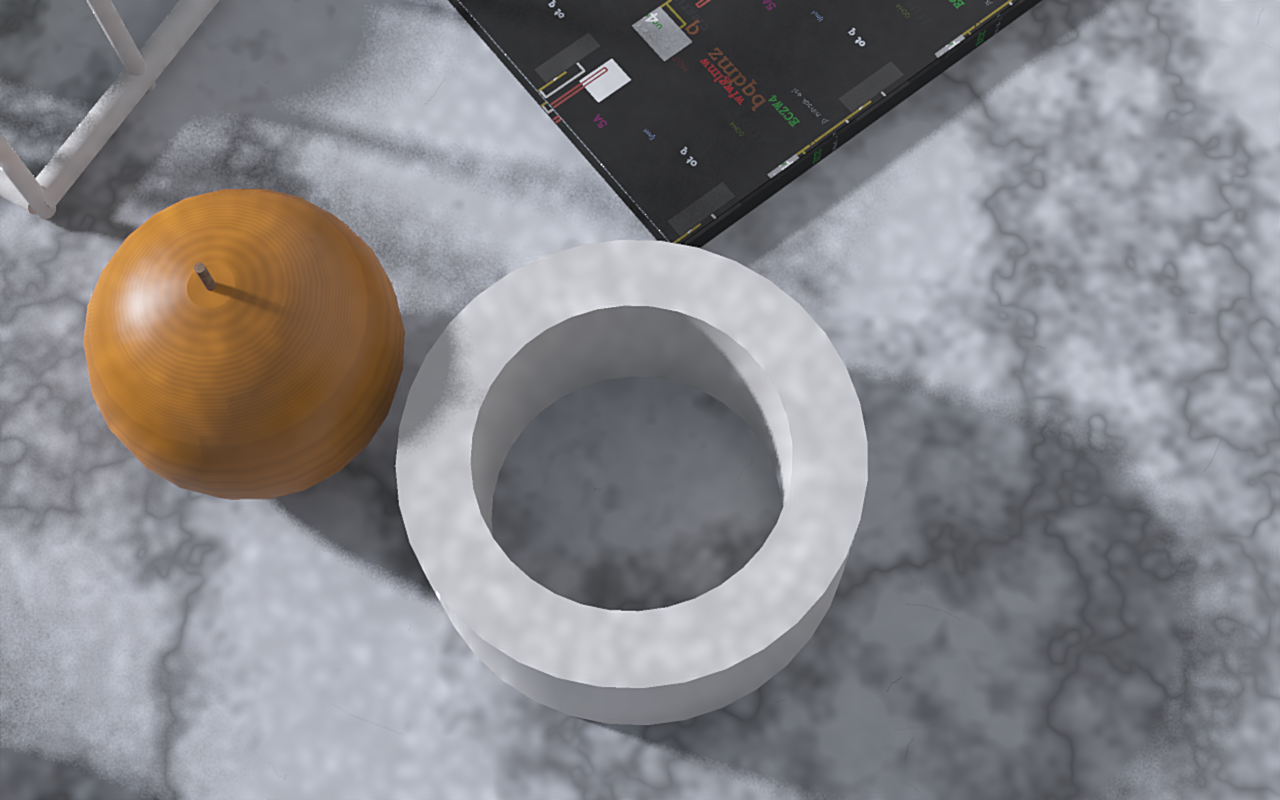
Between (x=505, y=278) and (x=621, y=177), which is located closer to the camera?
(x=505, y=278)

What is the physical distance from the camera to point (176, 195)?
0.496 m

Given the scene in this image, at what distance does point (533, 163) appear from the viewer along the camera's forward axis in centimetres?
49.6

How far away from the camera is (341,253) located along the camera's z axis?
422 millimetres

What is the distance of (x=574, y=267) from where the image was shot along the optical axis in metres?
0.432

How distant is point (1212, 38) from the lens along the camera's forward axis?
0.505 metres

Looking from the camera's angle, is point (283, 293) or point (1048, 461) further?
point (1048, 461)

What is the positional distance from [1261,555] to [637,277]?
0.176 meters

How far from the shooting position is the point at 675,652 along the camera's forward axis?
39.8cm

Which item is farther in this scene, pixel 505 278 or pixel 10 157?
pixel 10 157

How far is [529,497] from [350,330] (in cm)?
7.4

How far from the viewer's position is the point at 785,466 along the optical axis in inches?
17.22

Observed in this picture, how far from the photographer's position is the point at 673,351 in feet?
1.485

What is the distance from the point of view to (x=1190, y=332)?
0.474m

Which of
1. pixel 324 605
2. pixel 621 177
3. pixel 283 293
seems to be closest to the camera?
pixel 283 293

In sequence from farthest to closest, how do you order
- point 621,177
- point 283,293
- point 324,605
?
1. point 621,177
2. point 324,605
3. point 283,293

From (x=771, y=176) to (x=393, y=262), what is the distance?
10.7 cm

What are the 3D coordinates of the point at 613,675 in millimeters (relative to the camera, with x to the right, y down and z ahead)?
(-6, 62, 397)

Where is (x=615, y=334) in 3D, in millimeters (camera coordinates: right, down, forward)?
(-6, -17, 444)

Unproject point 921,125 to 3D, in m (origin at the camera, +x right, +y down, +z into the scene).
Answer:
(0.079, -0.078, 0.497)

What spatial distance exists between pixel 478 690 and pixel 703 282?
0.385 feet

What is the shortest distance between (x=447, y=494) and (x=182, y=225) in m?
0.090

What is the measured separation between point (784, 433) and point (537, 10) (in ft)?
0.507
